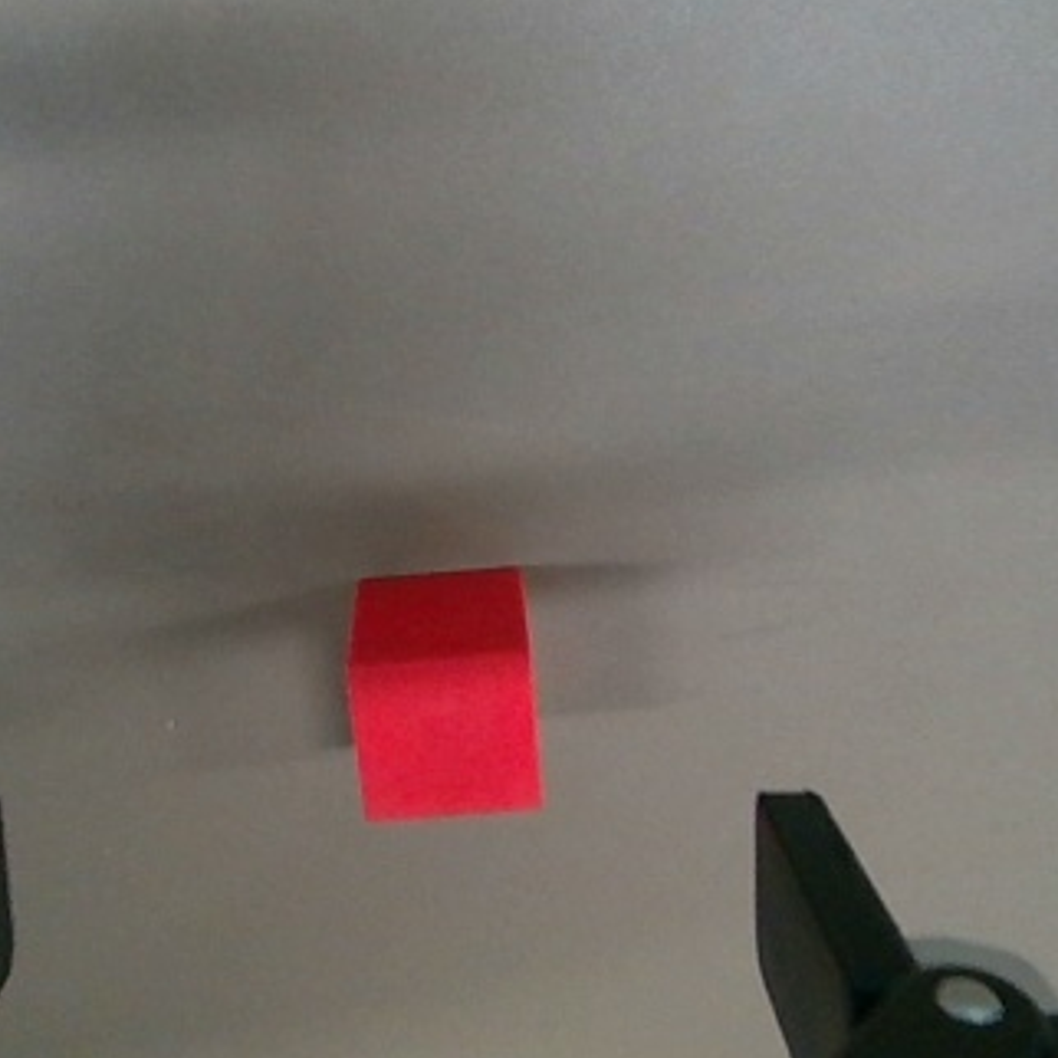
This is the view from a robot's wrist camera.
Prompt: Estimate the red cube's real width, not how big it looks in the image.
[a] 0.128 meters
[b] 0.035 meters
[c] 0.244 meters
[d] 0.067 meters
Response: [b] 0.035 meters

